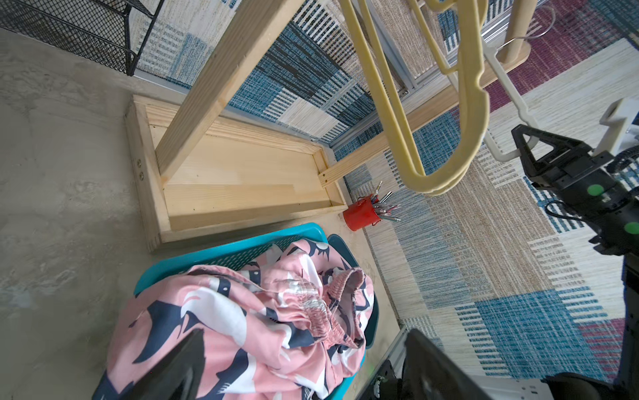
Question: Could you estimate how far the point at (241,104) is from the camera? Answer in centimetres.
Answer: 63.9 cm

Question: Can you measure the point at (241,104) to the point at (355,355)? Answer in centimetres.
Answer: 61.3 cm

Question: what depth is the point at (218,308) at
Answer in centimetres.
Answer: 19.8 cm

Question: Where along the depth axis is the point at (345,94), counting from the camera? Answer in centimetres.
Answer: 74.9 cm

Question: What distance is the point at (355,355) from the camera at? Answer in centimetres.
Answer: 32.6 cm

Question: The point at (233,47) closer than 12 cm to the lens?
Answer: nope

